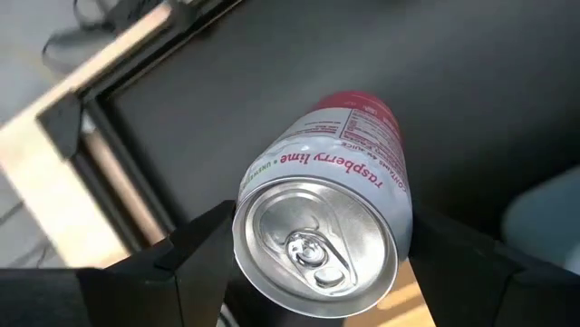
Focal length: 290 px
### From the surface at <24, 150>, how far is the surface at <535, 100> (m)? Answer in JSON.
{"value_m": 0.598}

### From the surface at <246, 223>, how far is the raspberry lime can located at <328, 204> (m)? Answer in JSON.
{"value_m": 0.029}

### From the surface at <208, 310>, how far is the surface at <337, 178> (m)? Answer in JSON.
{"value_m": 0.052}

